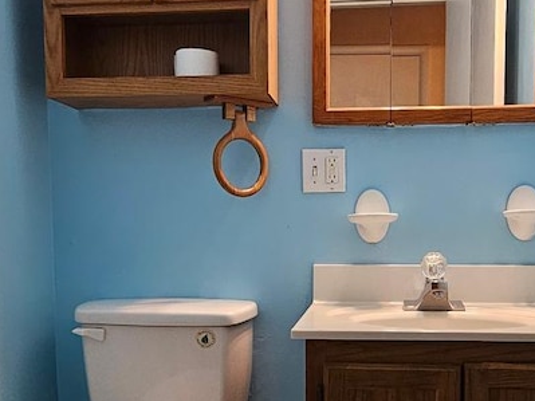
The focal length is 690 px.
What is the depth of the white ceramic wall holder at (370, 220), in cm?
179.6
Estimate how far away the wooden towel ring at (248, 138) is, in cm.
175.0
